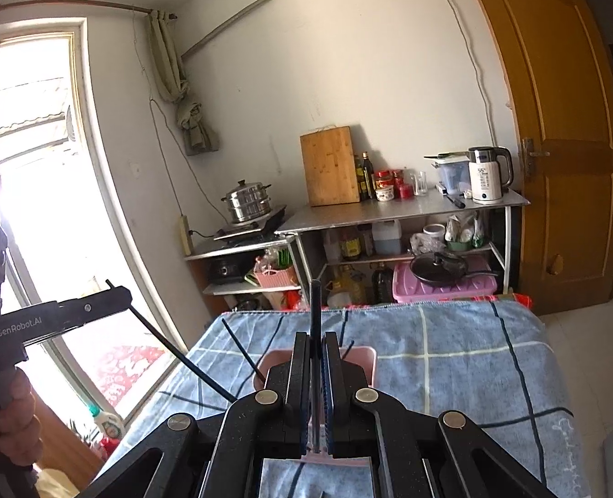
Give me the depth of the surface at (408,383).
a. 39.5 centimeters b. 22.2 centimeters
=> a
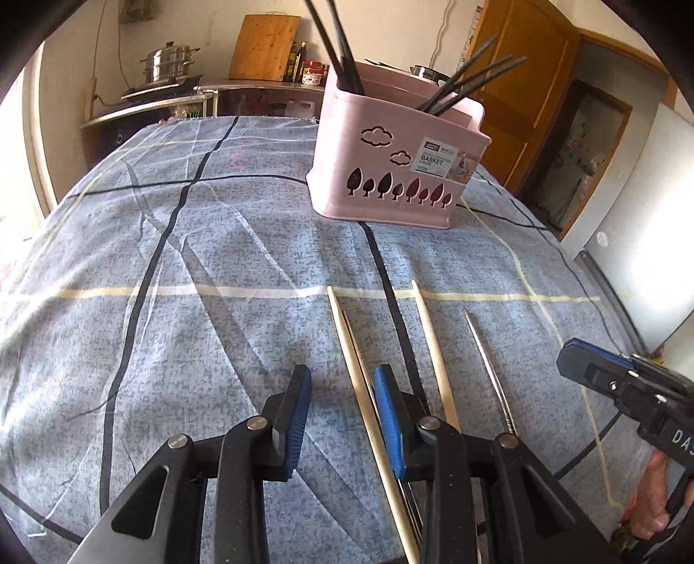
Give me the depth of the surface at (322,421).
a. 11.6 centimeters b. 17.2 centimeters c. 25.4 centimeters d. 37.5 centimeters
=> a
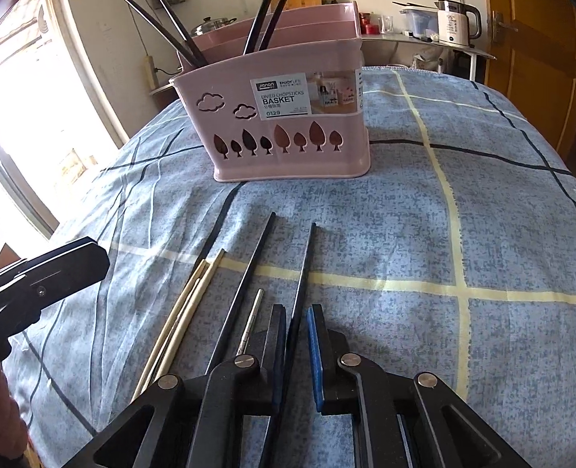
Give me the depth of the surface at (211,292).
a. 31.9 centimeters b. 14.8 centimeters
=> b
